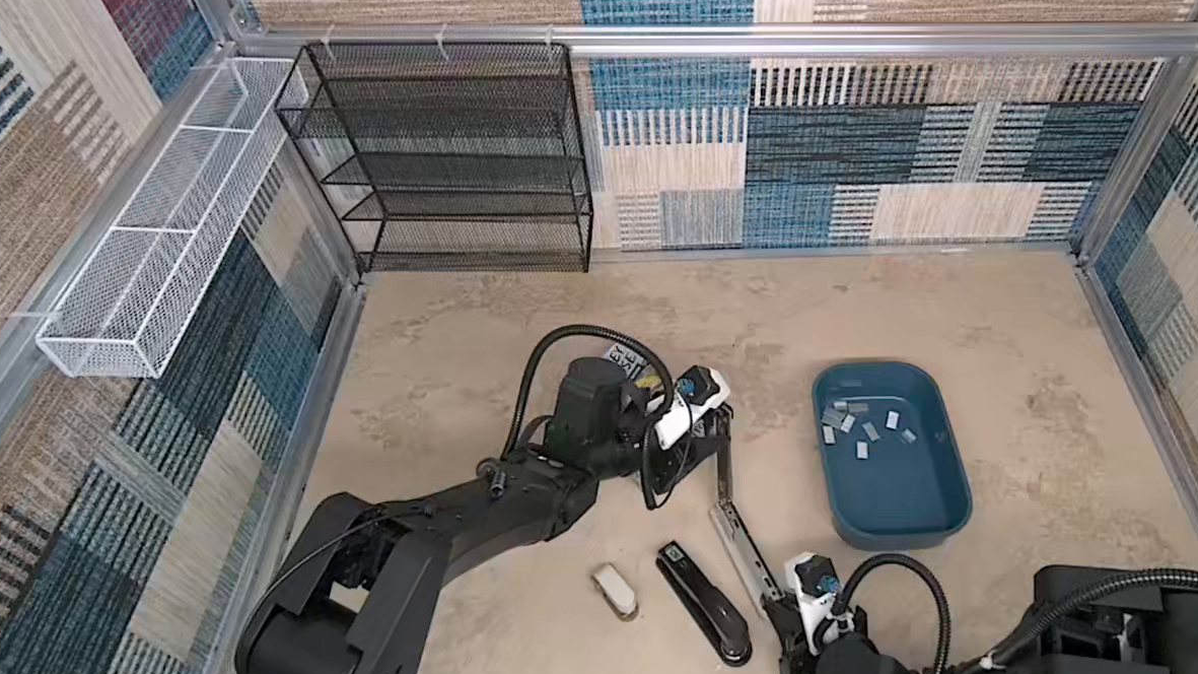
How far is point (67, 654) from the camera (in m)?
0.702
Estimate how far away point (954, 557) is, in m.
0.898
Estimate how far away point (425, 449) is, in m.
1.022
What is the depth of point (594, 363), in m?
0.752
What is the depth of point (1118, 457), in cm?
100.6
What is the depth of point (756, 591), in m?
0.880
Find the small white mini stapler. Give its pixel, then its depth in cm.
(612, 585), 86.3 cm
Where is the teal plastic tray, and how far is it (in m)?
(896, 463), 0.979 m
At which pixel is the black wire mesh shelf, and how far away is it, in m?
(433, 156), 1.126 m
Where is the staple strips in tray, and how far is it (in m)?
(841, 414), 1.030 m
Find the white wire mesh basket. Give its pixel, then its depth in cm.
(122, 315), 71.4 cm
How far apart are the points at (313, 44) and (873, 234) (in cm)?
84.4
